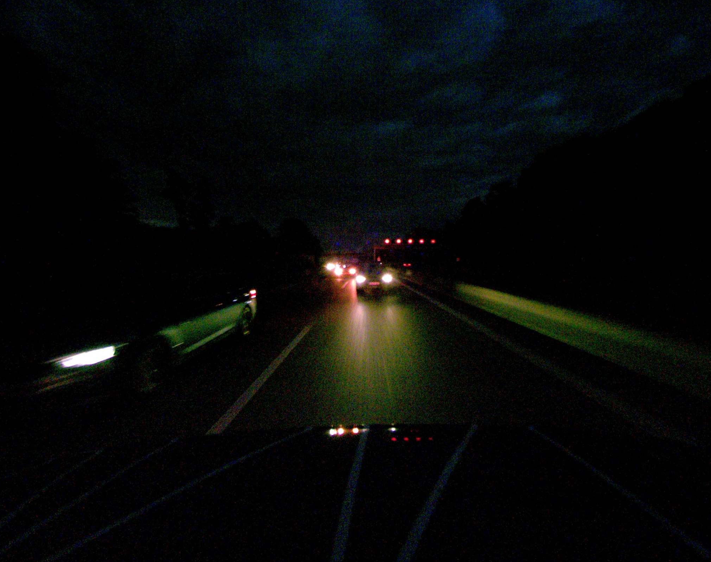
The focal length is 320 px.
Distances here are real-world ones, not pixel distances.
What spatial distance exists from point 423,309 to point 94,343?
8.71 meters

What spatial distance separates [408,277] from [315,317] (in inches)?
704

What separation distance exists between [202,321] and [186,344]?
553 mm

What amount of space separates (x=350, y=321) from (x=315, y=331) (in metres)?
1.42

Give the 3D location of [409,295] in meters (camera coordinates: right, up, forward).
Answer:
(2.57, -0.68, 15.13)

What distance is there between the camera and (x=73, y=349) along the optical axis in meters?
3.60

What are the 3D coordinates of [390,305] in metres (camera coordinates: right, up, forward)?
(1.32, -0.92, 12.04)

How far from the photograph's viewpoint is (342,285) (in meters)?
22.7

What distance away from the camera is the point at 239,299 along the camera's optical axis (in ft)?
22.4

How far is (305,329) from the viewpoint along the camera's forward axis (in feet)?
27.0

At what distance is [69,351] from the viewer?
3.56 meters

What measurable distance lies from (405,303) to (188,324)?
8863 millimetres

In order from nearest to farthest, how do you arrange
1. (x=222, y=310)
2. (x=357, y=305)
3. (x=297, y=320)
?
1. (x=222, y=310)
2. (x=297, y=320)
3. (x=357, y=305)

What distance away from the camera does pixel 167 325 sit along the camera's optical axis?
14.5 feet

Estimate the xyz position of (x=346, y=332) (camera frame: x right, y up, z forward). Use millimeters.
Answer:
(-215, -1232, 7687)

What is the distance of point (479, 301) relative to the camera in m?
10.1

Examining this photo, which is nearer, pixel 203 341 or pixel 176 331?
pixel 176 331

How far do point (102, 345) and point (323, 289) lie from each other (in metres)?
16.3

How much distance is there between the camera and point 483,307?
9.55 metres

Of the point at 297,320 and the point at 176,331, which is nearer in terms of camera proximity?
the point at 176,331

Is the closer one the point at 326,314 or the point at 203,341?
the point at 203,341

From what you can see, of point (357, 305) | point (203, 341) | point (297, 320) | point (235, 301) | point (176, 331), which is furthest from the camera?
point (357, 305)

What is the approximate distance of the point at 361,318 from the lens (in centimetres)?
943
